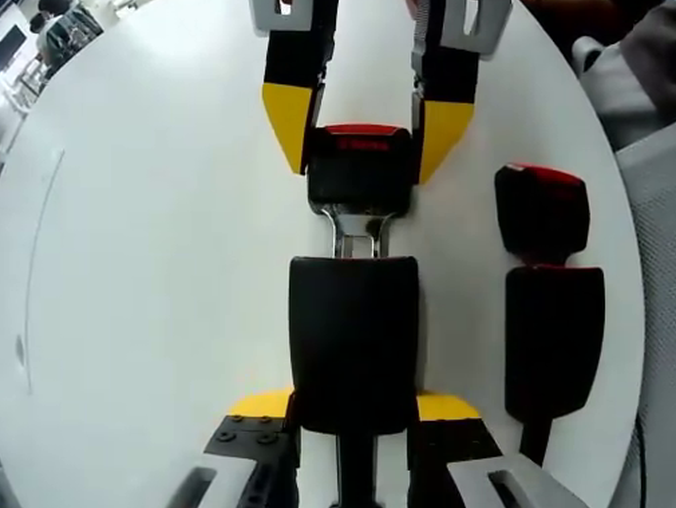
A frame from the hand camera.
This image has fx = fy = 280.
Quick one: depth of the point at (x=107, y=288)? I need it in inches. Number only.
5.8

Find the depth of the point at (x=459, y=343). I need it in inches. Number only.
4.9

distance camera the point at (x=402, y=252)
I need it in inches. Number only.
5.4

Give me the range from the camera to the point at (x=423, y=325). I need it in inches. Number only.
5.0

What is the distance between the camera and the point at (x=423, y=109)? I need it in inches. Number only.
3.9

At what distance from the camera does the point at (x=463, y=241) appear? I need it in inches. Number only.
5.3

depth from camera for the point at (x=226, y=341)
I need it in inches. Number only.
5.3

